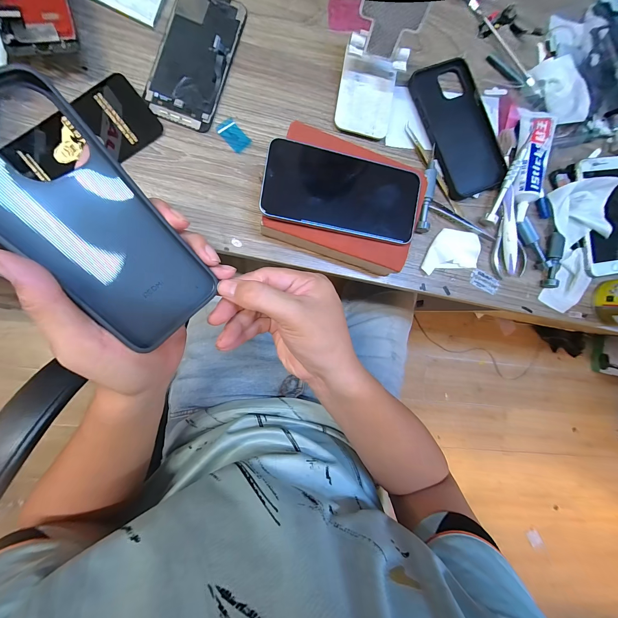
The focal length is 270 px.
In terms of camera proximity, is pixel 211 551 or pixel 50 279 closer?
pixel 50 279

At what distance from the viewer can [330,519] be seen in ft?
0.89

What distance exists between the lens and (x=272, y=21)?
0.32m

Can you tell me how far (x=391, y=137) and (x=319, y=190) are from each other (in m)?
0.14

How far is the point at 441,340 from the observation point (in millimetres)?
1194

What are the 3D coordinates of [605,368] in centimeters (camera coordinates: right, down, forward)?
(133.5, 26.8, 121.6)

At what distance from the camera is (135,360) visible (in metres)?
0.19

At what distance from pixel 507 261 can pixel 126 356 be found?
42.5 centimetres

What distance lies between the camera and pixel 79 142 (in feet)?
0.94

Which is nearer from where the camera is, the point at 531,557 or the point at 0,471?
the point at 0,471

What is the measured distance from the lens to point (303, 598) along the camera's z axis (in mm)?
190

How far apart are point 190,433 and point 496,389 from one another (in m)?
1.30

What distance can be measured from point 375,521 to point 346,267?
0.910 feet

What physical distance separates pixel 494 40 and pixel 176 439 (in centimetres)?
71.5

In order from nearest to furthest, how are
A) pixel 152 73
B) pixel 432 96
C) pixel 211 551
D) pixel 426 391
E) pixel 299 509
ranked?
pixel 211 551, pixel 299 509, pixel 152 73, pixel 432 96, pixel 426 391

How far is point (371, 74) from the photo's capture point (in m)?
0.33

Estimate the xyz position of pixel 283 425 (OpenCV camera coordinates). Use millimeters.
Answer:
(-36, 162, 378)

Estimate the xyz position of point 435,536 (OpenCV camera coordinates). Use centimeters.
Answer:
(12.4, 22.4, 26.6)

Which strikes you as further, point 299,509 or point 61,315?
point 299,509

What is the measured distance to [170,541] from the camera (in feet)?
0.68

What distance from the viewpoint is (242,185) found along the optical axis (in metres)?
0.31

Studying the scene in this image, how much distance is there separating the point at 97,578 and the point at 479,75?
2.053 feet

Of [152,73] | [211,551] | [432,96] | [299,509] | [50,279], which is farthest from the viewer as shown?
[432,96]
